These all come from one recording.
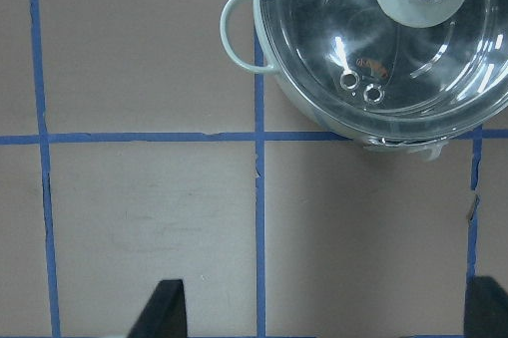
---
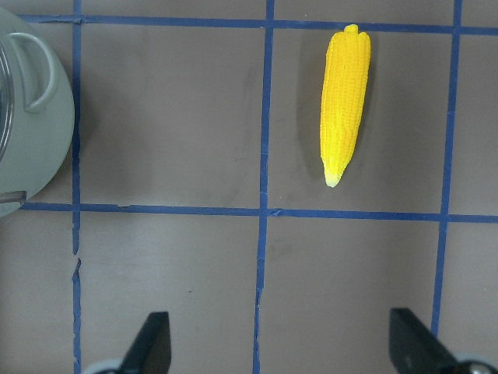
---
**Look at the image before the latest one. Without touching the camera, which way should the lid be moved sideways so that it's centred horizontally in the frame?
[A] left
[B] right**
A

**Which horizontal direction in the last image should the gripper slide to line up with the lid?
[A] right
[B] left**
B

